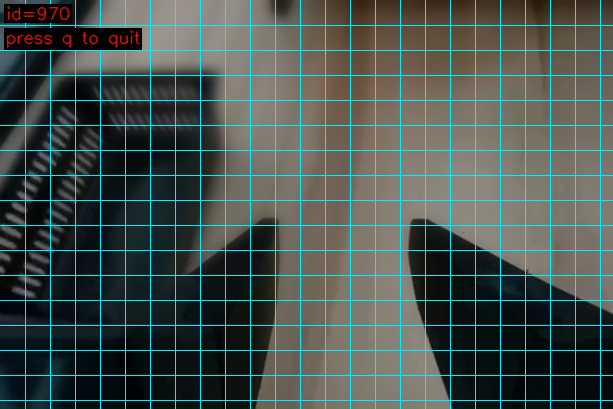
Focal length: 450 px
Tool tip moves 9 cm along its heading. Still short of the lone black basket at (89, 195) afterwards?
yes
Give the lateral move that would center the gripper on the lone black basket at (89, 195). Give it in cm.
left by 16.1
